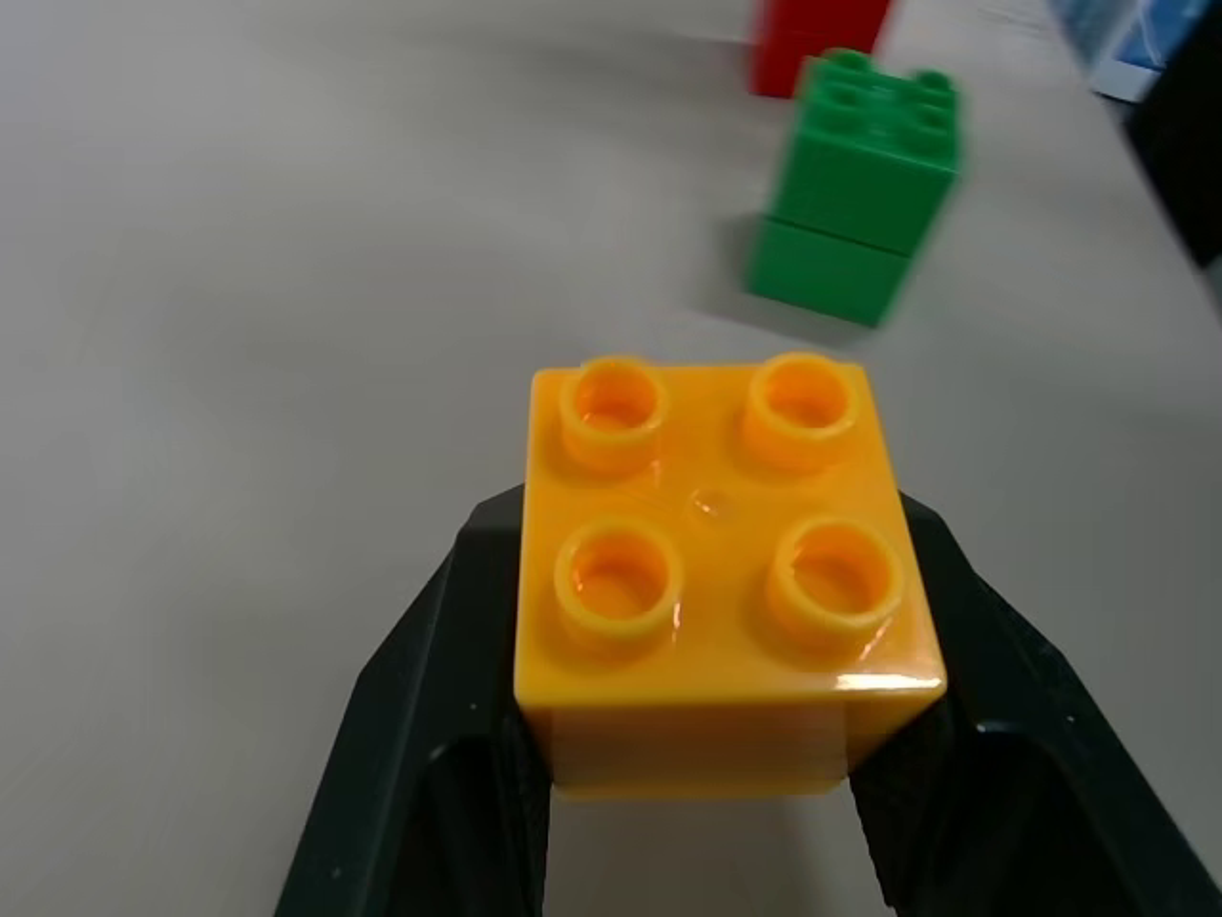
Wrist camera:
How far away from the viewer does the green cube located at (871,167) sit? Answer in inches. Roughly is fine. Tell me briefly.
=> Its depth is about 5 inches.
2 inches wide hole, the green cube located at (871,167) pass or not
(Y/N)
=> Y
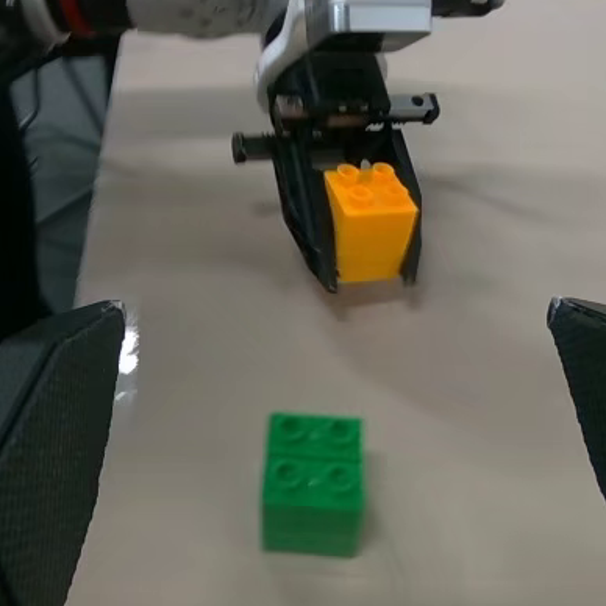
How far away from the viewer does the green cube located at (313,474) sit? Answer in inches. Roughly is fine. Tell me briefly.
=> Its depth is about 7 inches.
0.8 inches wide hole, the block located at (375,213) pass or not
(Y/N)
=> N
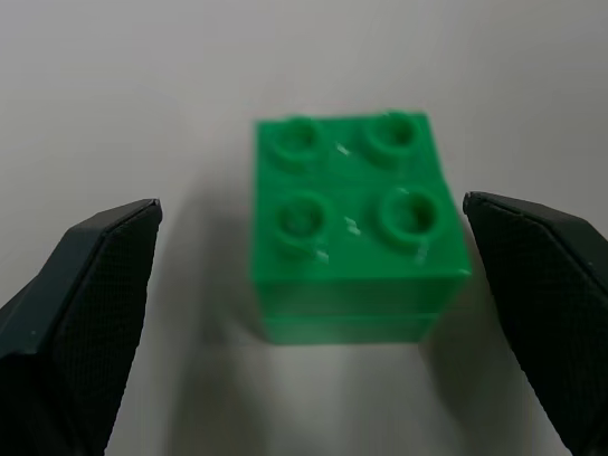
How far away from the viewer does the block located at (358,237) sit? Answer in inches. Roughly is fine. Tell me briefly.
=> Its depth is about 3 inches.
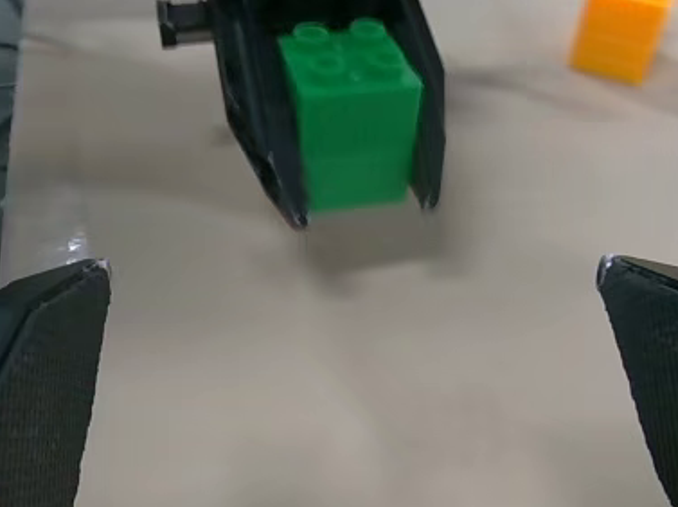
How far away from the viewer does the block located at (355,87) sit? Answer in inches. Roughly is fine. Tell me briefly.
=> Its depth is about 7 inches.
